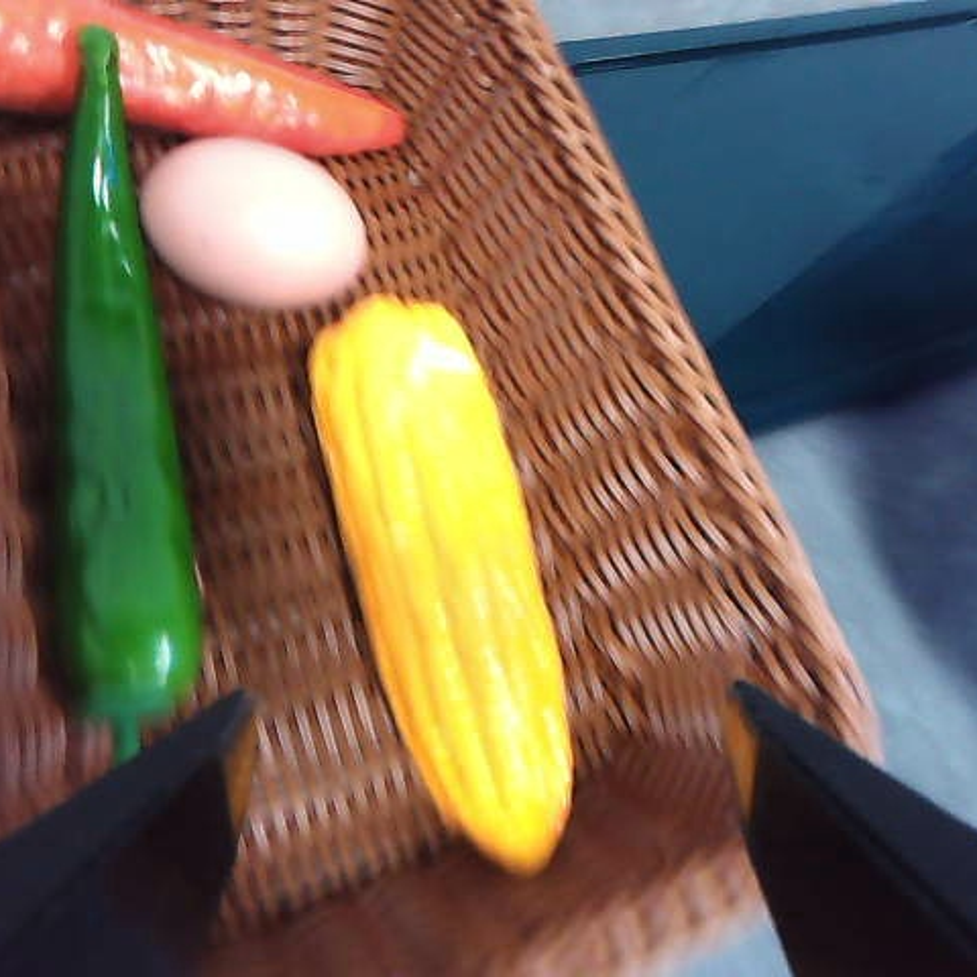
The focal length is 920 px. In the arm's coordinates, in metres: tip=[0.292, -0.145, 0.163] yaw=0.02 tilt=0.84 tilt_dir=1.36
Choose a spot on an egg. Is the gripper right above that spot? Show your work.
Egg: at (253, 222)
Where the gripper would land: (377, 821)
Error right in the image ≈ -0.046 m
Error up in the image ≈ 0.142 m
Image right, in the arm's axes = (cos(yaw), sin(yaw)) = (cos(0.02), sin(0.02)) = (1.000, 0.020)
Image up, in the arm's axes = (-sin(yaw), cos(yaw)) = (-0.020, 1.000)
Move = error right × image right + error up × image up = -0.046 × (1.000, 0.020) + 0.142 × (-0.020, 1.000) = (-0.049, 0.141) m
Goal = tip + move = (0.292, -0.145) + (-0.049, 0.141) = (0.243, -0.004) m
Length of the move = √((-0.049)² + 0.141²) = 0.149 m
Lined up (within 0.02 m)? 0.149 ≥ 0.02, so no
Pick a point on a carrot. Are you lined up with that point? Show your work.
Carrot: at (214, 82)
Where the gripper would land: (377, 821)
Error right in the image ≈ -0.060 m
Error up in the image ≈ 0.184 m
Image right, in the arm's axes = (cos(yaw), sin(yaw)) = (cos(0.02), sin(0.02)) = (1.000, 0.020)
Image up, in the arm's axes = (-sin(yaw), cos(yaw)) = (-0.020, 1.000)
Move = error right × image right + error up × image up = -0.060 × (1.000, 0.020) + 0.184 × (-0.020, 1.000) = (-0.064, 0.183) m
Goal = tip + move = (0.292, -0.145) + (-0.064, 0.183) = (0.228, 0.038) m
Length of the move = √((-0.064)² + 0.183²) = 0.194 m
Lined up (within 0.02 m)? 0.194 ≥ 0.02, so no
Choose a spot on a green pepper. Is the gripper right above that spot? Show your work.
Green pepper: at (119, 448)
Where the gripper would land: (377, 821)
Error right in the image ≈ -0.071 m
Error up in the image ≈ 0.079 m
Image right, in the arm's axes = (cos(yaw), sin(yaw)) = (cos(0.02), sin(0.02)) = (1.000, 0.020)
Image up, in the arm's axes = (-sin(yaw), cos(yaw)) = (-0.020, 1.000)
Move = error right × image right + error up × image up = -0.071 × (1.000, 0.020) + 0.079 × (-0.020, 1.000) = (-0.073, 0.078) m
Goal = tip + move = (0.292, -0.145) + (-0.073, 0.078) = (0.219, -0.067) m
Length of the move = √((-0.073)² + 0.078²) = 0.107 m
Lined up (within 0.02 m)? 0.107 ≥ 0.02, so no
